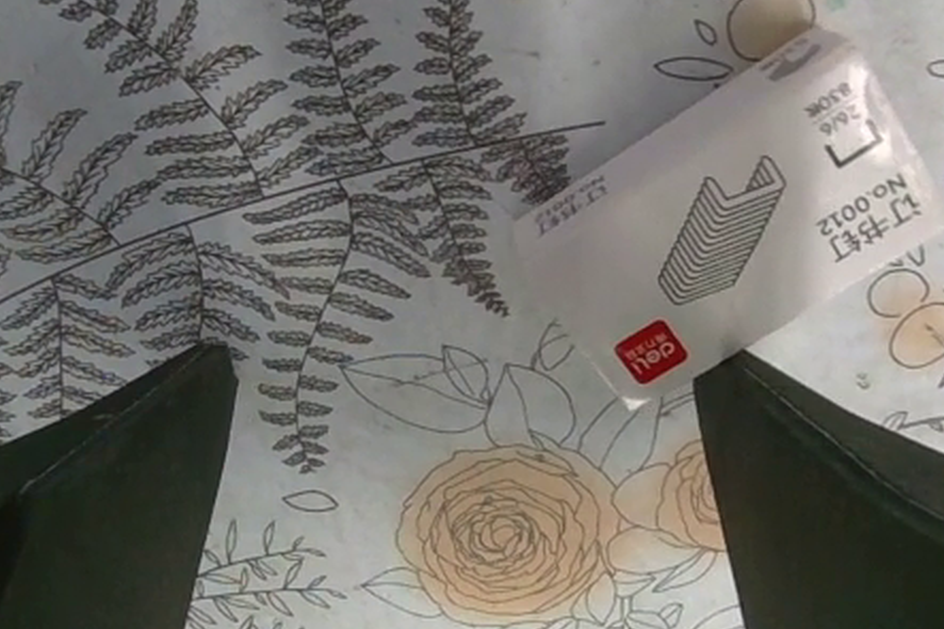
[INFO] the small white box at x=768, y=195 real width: 3.3 centimetres.
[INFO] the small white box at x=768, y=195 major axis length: 5.3 centimetres.
